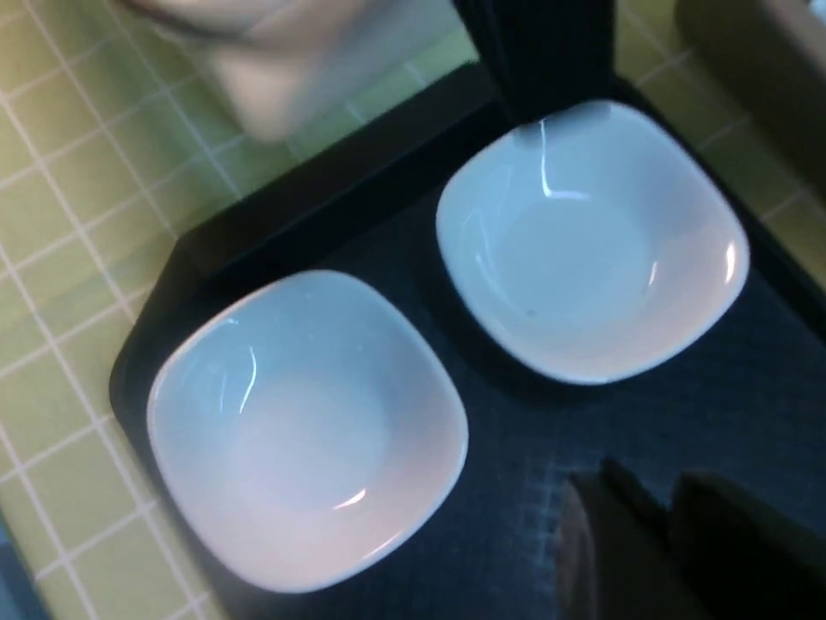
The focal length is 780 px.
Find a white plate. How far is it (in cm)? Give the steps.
Position in the image: (311, 433)
Edge pixels: (184, 516), (428, 347)
Span in pixels = √((428 − 184)² + (516 − 347)²) = 297 px
Actual span ≈ 12.8 cm
Depth = focal length × actual span / span in pixels = 780 × 12.8 / 297 = 33.6 cm
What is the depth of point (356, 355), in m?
0.35
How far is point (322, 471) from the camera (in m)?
0.35
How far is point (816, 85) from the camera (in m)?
0.32
